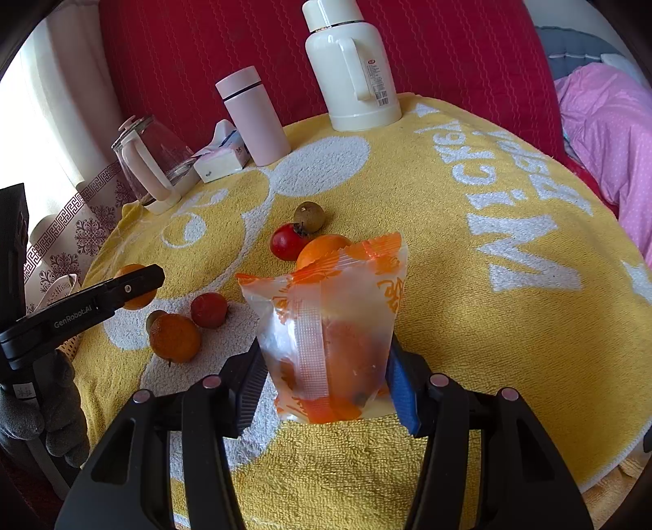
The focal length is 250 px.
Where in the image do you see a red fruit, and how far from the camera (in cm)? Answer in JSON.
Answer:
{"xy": [209, 309], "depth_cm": 16.5}

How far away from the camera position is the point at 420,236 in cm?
17.1

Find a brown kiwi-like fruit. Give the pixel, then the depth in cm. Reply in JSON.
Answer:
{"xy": [309, 217], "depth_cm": 19.7}

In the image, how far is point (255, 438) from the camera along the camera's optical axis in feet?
0.372

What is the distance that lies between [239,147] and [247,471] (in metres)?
0.435

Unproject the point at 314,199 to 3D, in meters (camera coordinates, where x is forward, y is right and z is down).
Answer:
(0.244, -0.009, -0.069)

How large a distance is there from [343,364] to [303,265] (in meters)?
0.070

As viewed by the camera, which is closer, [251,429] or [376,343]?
[376,343]

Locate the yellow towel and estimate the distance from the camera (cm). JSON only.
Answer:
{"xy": [448, 203], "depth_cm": 18.3}

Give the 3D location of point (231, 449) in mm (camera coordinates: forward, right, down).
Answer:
(109, -53, 103)

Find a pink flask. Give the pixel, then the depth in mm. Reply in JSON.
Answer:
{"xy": [253, 116], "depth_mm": 306}

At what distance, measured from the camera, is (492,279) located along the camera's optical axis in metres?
0.129

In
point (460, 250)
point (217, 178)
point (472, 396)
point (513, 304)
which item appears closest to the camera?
point (472, 396)

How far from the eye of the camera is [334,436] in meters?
0.104

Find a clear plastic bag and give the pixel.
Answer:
(330,326)

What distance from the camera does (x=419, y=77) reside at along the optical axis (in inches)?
23.18

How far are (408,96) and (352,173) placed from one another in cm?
31.6

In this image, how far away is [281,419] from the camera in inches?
4.60

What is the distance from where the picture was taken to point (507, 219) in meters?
0.151

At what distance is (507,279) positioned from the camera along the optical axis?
12.4 cm

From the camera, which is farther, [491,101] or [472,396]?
[491,101]

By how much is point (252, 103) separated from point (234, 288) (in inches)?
10.64

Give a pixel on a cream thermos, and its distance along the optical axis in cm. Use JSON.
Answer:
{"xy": [350, 69], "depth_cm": 25.4}
